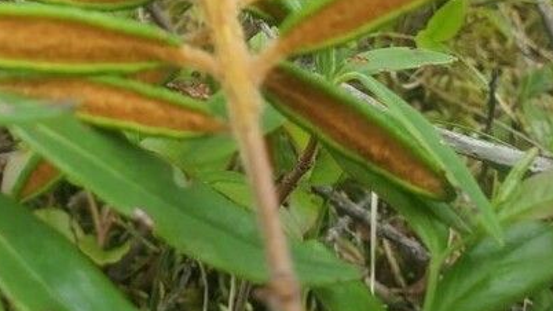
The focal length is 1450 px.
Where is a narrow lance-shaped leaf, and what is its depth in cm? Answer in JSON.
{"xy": [35, 39], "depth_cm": 18.5}
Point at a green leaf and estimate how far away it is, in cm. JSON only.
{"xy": [172, 202], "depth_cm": 19.1}
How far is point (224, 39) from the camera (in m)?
0.187
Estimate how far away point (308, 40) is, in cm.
18.8
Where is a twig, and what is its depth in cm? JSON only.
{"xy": [548, 24], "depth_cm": 31.6}
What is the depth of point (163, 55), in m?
0.190
